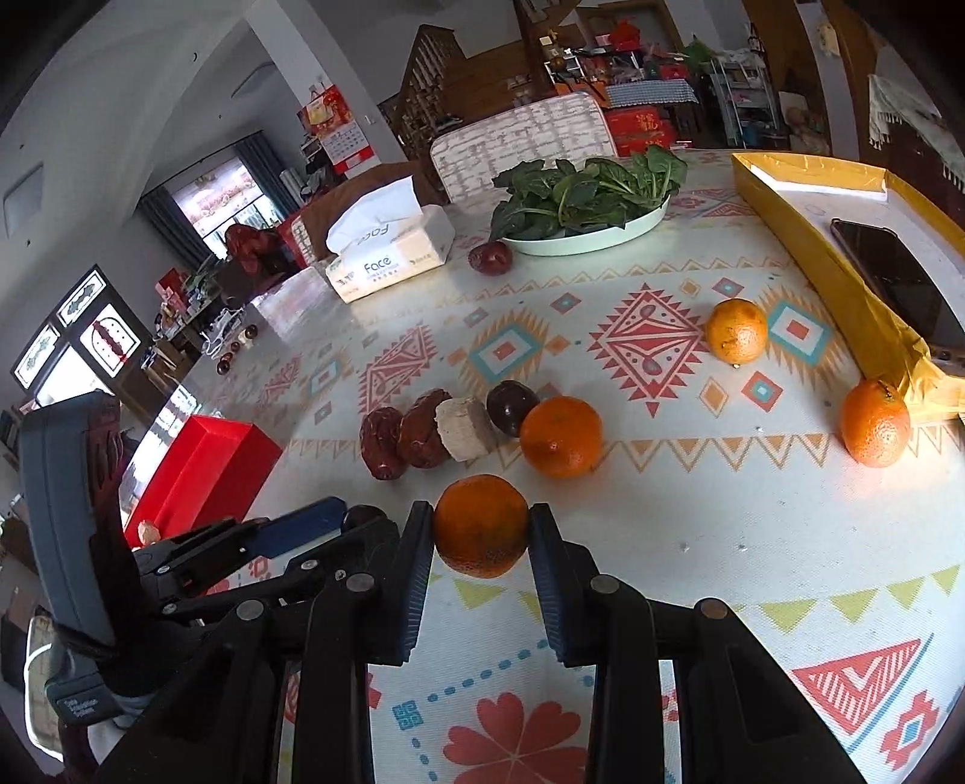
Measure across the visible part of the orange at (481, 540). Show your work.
Real size ≈ 3.5 cm
Endpoints: (481, 474), (481, 578)
Size in the image = 578 - 474 = 104 px
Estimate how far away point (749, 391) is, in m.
0.142
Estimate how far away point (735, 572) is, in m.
0.101
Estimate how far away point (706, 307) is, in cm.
18.6
